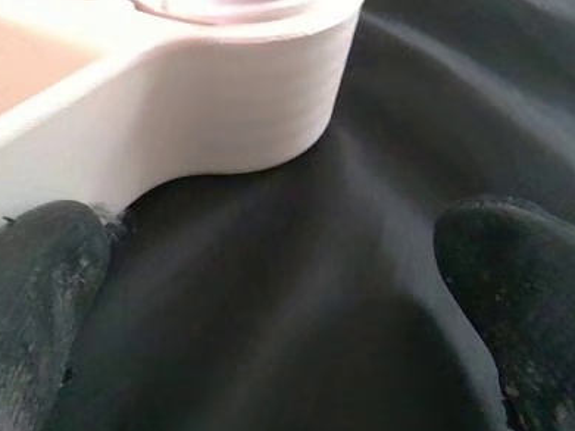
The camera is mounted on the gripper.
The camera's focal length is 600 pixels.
Comparing the surface at (x=356, y=384) and the surface at (x=0, y=306), the smaller distance from the camera belongs to the surface at (x=0, y=306).
Comparing the surface at (x=12, y=324) and the surface at (x=221, y=236), the smaller distance from the camera belongs to the surface at (x=12, y=324).
Comparing the surface at (x=562, y=415) and the surface at (x=538, y=125), the smaller distance from the camera belongs to the surface at (x=562, y=415).
The camera is separated from the surface at (x=455, y=159) by 14 centimeters.
From the surface at (x=0, y=306) to the surface at (x=221, y=236) it is 6 centimeters.
